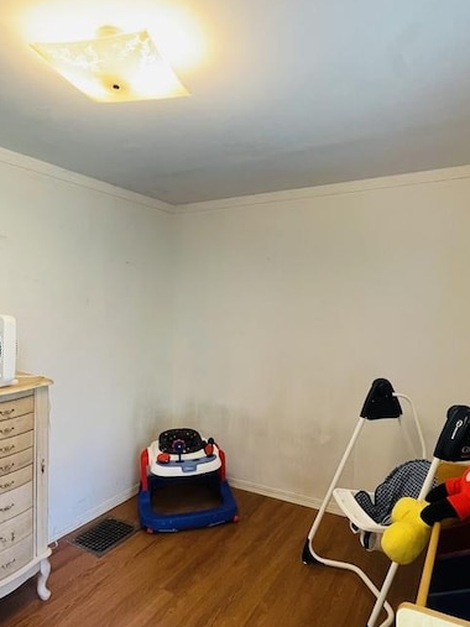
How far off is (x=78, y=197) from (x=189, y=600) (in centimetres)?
236

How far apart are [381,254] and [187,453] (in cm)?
181

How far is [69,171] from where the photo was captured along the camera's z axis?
2609 mm

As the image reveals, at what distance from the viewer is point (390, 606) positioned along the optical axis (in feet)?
6.23

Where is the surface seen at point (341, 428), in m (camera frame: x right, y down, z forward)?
(0.73, 0.80, 2.93)

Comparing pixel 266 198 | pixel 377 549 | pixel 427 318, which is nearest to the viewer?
pixel 377 549

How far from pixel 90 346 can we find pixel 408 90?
2178mm

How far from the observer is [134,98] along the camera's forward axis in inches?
60.0

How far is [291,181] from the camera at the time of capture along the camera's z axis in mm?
2880

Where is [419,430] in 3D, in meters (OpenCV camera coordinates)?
(1.06, 0.69, 2.49)

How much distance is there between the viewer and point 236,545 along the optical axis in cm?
251

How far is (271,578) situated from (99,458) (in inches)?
53.4

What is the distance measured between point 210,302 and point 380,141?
5.56 feet

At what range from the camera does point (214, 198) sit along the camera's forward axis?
131 inches

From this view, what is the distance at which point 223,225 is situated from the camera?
11.0 ft

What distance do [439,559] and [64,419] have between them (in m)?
2.11

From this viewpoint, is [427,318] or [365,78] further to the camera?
[427,318]

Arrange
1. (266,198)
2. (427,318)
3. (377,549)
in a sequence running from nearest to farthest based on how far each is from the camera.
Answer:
(377,549) < (427,318) < (266,198)

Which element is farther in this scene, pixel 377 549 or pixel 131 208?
pixel 131 208

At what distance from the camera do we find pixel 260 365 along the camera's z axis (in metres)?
3.23

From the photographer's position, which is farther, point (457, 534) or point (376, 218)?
point (376, 218)

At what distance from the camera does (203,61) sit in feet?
4.87

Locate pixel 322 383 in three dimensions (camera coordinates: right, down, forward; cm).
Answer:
(60, 51, 300)
